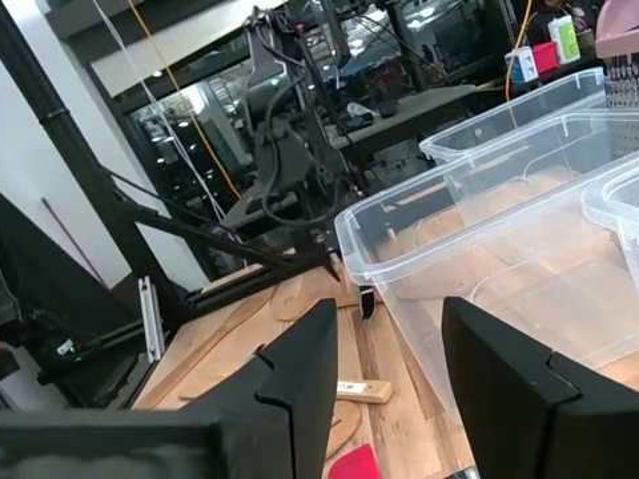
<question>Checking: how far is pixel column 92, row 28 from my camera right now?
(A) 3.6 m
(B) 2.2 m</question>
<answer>(A)</answer>
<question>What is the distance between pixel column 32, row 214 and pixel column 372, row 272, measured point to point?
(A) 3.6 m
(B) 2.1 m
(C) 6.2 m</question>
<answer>(A)</answer>
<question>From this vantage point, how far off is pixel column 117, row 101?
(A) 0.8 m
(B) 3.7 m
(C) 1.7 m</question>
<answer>(B)</answer>
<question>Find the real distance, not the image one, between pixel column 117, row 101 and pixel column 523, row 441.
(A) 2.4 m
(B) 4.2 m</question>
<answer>(B)</answer>
